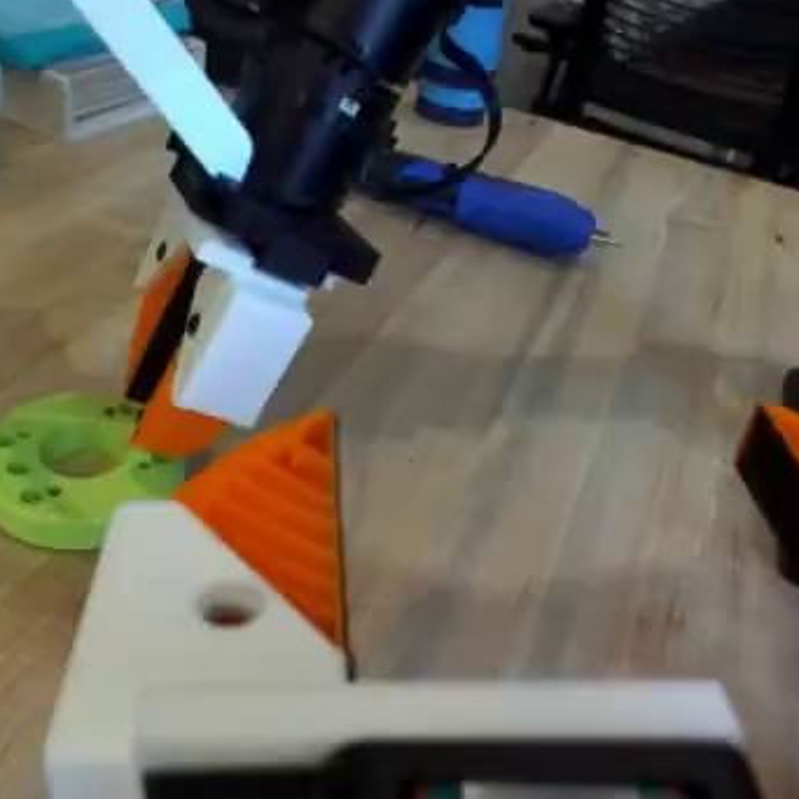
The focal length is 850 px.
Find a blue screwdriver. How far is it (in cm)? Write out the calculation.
Pixel: (522, 216)
Opposite edges: (483, 237), (503, 177)
Apparent size = √((503 - 483)² + (237 - 177)²) = 63 px
True size ≈ 4.8 cm
Depth = focal length × true size / apparent size = 850 × 4.8 / 63 = 64.8 cm
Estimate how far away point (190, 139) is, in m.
0.306
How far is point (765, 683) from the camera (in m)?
0.361
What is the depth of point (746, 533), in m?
0.438
